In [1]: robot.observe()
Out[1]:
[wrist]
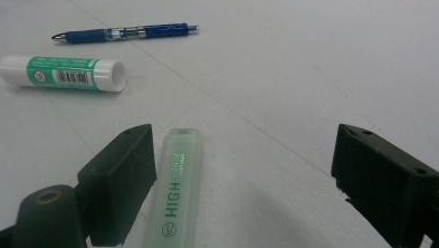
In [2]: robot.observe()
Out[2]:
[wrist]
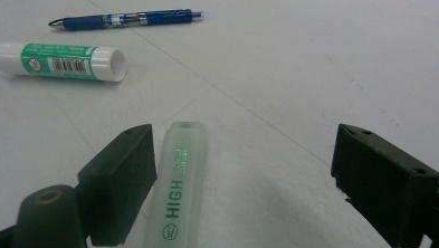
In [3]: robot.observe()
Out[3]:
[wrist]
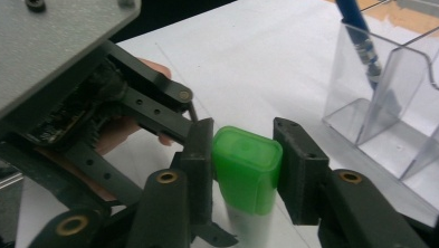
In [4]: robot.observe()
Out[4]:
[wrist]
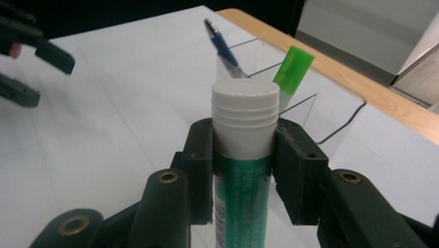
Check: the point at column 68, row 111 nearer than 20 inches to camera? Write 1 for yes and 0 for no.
1
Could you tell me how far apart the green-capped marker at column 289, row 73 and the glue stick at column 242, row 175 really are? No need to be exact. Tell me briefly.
My estimate is 6 inches.
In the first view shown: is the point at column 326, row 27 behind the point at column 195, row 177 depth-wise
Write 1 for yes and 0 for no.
1
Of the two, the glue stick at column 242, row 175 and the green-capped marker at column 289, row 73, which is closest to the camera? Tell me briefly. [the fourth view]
It's the glue stick.
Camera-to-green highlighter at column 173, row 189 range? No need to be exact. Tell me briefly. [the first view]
Maybe 5 inches.
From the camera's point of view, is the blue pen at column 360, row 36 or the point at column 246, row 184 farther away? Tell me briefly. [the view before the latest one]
Probably the blue pen at column 360, row 36.
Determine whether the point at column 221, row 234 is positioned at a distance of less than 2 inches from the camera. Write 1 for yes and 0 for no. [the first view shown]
0
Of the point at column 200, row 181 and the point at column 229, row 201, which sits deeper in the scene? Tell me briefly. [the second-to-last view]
Farther: the point at column 229, row 201
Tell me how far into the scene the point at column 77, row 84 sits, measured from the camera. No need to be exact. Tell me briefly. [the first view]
Somewhere near 7 inches.
